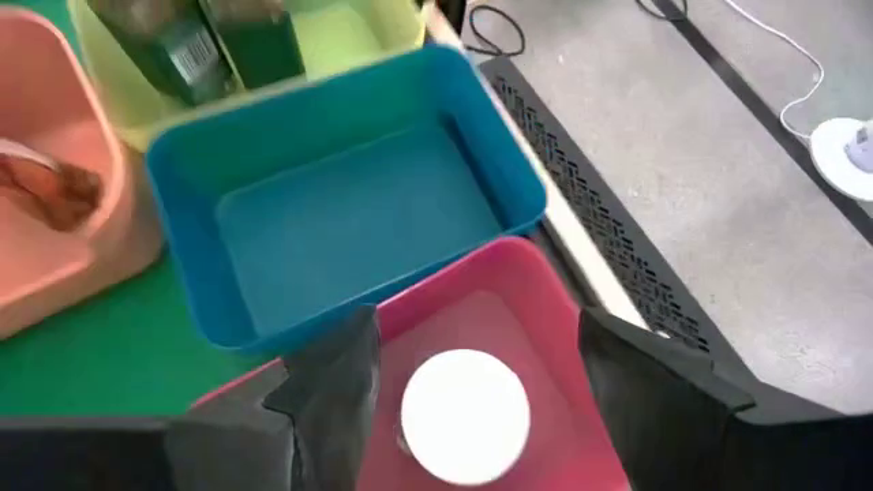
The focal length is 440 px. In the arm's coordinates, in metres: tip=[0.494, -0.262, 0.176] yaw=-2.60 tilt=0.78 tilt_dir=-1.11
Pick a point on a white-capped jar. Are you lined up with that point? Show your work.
White-capped jar: pixel (464, 412)
Spot straight below the gripper: (456, 364)
Gap right in the image ≈ 0.004 m
Gap up in the image ≈ -0.017 m
Image right, in the arm's axes = (cos(yaw), sin(yaw)) = (cos(-2.60), sin(-2.60)) = (-0.857, -0.516)
Image up, in the arm's axes = (-sin(yaw), cos(yaw)) = (0.516, -0.857)
Move = gap right × image right + gap up × image up = 0.004 × (-0.857, -0.516) + (-0.017) × (0.516, -0.857) = (-0.012, 0.013) m
New position = tip + move = (0.494, -0.262) + (-0.012, 0.013) = (0.482, -0.249) m
Distance to move = √((-0.012)² + 0.013²) = 0.018 m
Lined up (within 0.02 m)? 0.018 < 0.02, so yes
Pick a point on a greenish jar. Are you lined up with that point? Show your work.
Greenish jar: pixel (191, 51)
Spot straight below the gripper: (456, 364)
Gap right in the image ≈ -0.157 m
Gap up in the image ≈ 0.189 m
Image right, in the arm's axes = (cos(yaw), sin(yaw)) = (cos(-2.60), sin(-2.60)) = (-0.857, -0.516)
Image up, in the arm's axes = (-sin(yaw), cos(yaw)) = (0.516, -0.857)
Move = gap right × image right + gap up × image up = -0.157 × (-0.857, -0.516) + 0.189 × (0.516, -0.857) = (0.232, -0.081) m
New position = tip + move = (0.494, -0.262) + (0.232, -0.081) = (0.726, -0.343) m
Distance to move = √(0.232² + (-0.081)²) = 0.246 m
Lined up (within 0.02 m)? 0.246 ≥ 0.02, so no
